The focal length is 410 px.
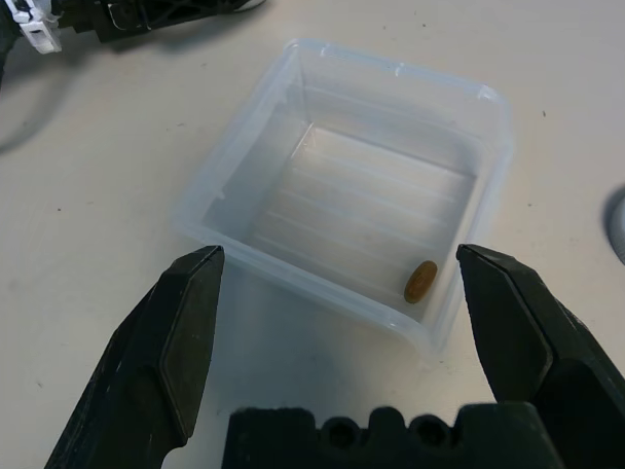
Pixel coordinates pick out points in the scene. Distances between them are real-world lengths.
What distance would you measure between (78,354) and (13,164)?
0.388 feet

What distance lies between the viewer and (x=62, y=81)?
0.764ft

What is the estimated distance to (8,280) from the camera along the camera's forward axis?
0.170 m

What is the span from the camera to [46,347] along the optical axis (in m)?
0.152

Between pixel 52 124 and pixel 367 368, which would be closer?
pixel 367 368

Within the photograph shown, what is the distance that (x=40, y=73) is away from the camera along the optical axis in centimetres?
24.0

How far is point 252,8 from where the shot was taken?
23.8 cm

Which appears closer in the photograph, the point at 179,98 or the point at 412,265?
the point at 412,265

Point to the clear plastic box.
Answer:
[368,195]

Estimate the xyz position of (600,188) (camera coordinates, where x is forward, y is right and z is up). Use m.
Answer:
(0.152, 0.109, 0.017)

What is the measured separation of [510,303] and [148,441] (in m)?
0.081

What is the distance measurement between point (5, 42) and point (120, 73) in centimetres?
5.3

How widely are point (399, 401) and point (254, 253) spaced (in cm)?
6.9

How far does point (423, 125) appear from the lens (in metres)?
0.172

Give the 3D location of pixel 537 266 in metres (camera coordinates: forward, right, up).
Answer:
(0.141, 0.078, -0.011)

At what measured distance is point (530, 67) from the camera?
18.8cm

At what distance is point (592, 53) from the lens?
0.186 m
